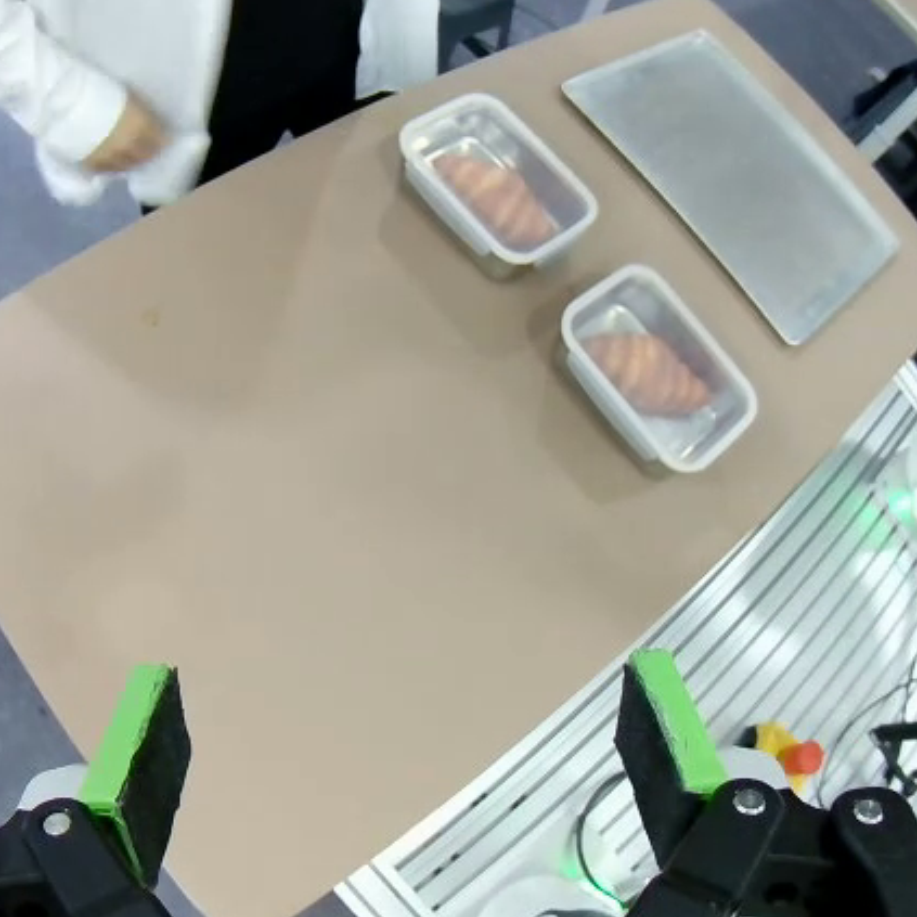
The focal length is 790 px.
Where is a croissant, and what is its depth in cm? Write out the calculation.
Location: (655, 382)
Endpoints: (612, 335), (688, 415)
Span in the image = √((688 - 612)² + (415 - 335)²) = 110 px
True span ≈ 10.9 cm
Distance from the camera = focal length × true span / span in the image = 790 × 10.9 / 110 = 78.3 cm
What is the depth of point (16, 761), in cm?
133.2
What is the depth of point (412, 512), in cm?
67.5
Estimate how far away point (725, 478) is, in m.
0.738
